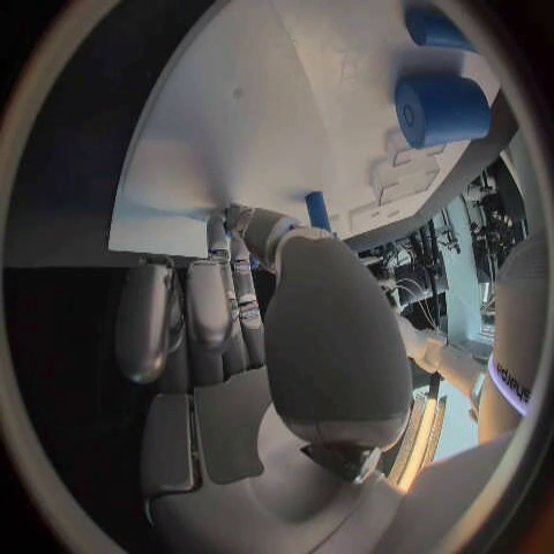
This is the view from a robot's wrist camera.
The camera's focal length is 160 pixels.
Question: How far into the scene is the spot at pixel (332,140), counting from the camera (cm)? A rough figure will do. Don't use digits.
Answer: Nine centimetres.

Question: How far off is the spot at pixel (311,208) from whoever took this picture (cm)? A rough figure will do. Don't use digits.
Answer: Twelve centimetres.

Question: Find which of the spot at pixel (296,169) and the spot at pixel (211,154) lies farther from the camera.
Answer: The spot at pixel (296,169).

Question: Estimate how far from the lens the spot at pixel (164,171) is. Answer in cm. A rough figure will do. Don't use digits.
Answer: Seven centimetres.

